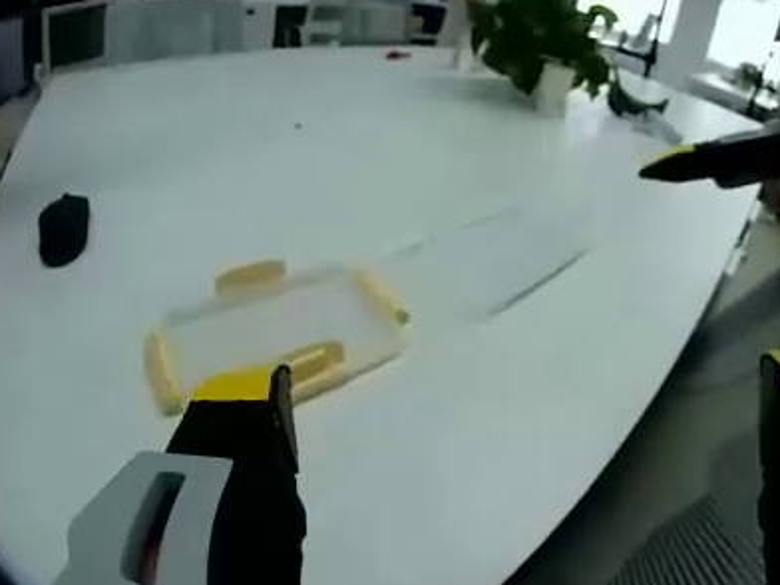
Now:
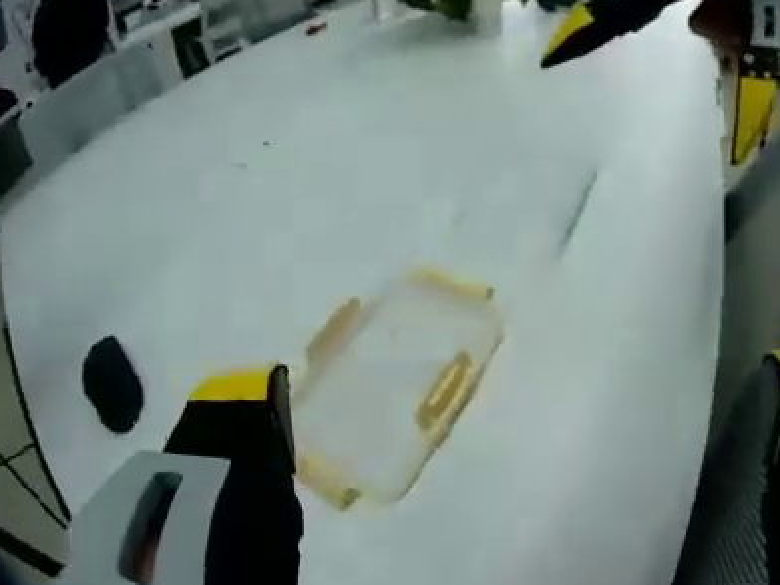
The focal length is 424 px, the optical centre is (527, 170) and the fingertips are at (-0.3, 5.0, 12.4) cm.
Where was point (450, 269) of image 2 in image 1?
[379, 281]
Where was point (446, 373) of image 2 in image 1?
[308, 351]
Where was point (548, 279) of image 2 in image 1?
[466, 331]
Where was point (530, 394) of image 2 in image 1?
[385, 414]
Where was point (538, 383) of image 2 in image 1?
[400, 408]
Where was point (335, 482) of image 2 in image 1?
[168, 387]
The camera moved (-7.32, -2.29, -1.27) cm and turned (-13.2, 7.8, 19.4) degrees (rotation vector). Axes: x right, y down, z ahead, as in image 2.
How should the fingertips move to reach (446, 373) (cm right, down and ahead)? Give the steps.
Match in image 1: (308, 351)
Lens distortion: too large to triangulate
Depth by eye ~ 23.3 cm
Right of the camera ~ -4.9 cm
Down from the camera ~ 12.3 cm
From the fingertips = (right, down, depth) - fingertips = (-4.9, 12.3, 23.3) - (-0.3, 5.0, 12.4) = (-4.6, 7.3, 10.9) cm
Would closing now pinch that exact spot? no
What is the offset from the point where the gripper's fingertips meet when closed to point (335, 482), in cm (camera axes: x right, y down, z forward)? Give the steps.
Match in image 1: (168, 387)
Lens distortion: too large to triangulate
Depth by eye ~ 18.8 cm
Right of the camera ~ -11.9 cm
Down from the camera ~ 19.3 cm
From the fingertips = (right, down, depth) - fingertips = (-11.9, 19.3, 18.8) - (-0.3, 5.0, 12.4) = (-11.6, 14.3, 6.4) cm
Would closing now pinch that exact spot? no
